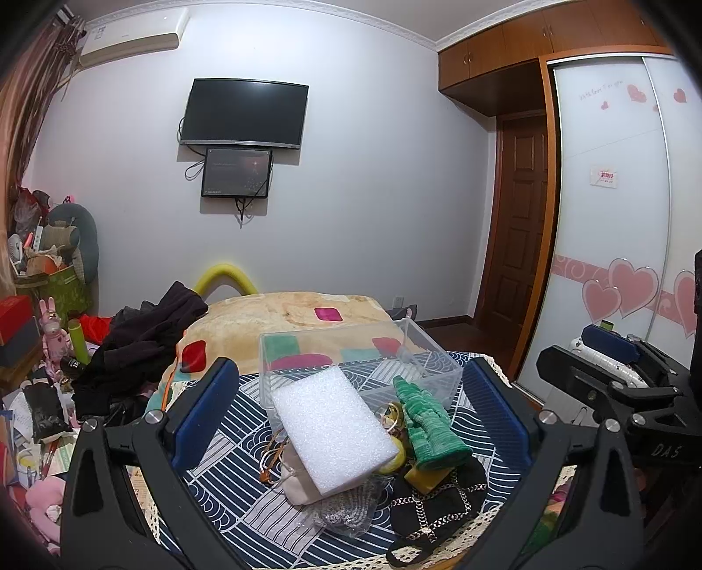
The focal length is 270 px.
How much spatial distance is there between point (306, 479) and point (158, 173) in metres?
1.680

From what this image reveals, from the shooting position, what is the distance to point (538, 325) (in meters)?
1.197

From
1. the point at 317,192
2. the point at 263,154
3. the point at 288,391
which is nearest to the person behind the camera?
the point at 288,391

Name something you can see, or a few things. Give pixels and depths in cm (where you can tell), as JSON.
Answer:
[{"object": "white foam block", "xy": [333, 433], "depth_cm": 20.8}, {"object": "clear plastic box", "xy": [351, 364]}, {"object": "small beige pouch", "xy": [298, 482], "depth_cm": 20.5}]

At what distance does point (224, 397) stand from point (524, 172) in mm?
2414

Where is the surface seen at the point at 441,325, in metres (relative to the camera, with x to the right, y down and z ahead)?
(0.810, 0.380, 2.342)

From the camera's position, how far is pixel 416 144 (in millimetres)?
1771

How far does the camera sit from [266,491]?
8.40 inches

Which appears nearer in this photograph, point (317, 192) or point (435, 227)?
point (317, 192)

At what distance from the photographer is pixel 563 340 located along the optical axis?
104.0cm

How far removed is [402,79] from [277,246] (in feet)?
5.058

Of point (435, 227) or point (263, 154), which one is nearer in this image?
point (263, 154)

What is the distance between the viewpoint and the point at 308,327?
80.5cm

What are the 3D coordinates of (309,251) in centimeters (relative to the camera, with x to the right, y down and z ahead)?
(-26.9, -19.9, 169.4)

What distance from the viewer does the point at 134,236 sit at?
1.210 metres

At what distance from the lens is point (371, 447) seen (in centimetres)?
20.0

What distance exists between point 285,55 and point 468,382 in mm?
1953

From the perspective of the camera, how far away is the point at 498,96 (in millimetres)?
1506
